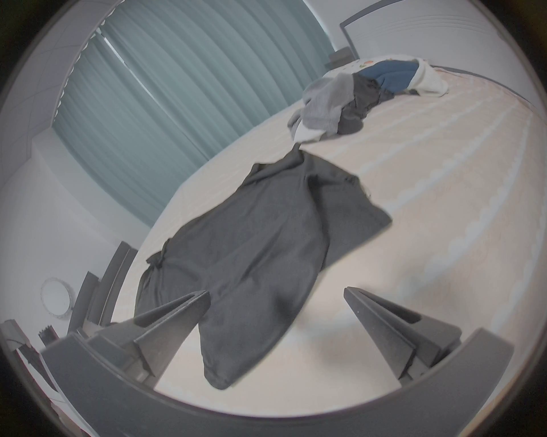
depth offset the point at (321, 138) relative to the point at (284, 238): 12.6cm.
spatial distance the point at (278, 322) to the point at (284, 238): 9.4cm.
the point at (341, 256) observed depth: 13.1cm.
the point at (242, 122) distance from lens: 124.5cm.
depth at the point at (278, 322): 11.9cm.
distance camera to the point at (258, 133): 73.1cm.
the point at (345, 303) z-depth: 10.3cm.
